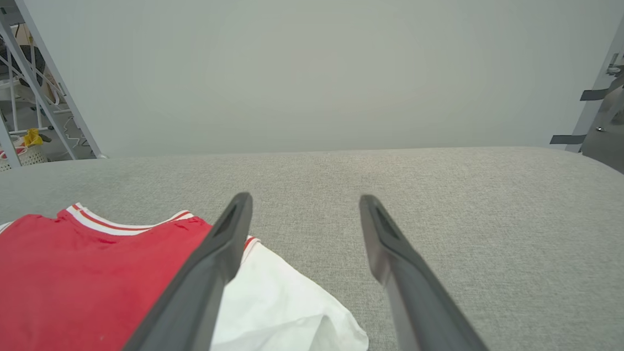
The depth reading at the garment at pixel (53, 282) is 21.6 cm.
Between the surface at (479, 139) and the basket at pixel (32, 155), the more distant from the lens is the basket at pixel (32, 155).
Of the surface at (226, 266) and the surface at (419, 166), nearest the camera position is the surface at (226, 266).
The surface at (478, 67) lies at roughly 51.6 cm from the camera.
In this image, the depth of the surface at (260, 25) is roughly 52.0 cm.
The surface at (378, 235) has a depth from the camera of 8.8 cm.
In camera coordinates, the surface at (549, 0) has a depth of 44.5 cm.
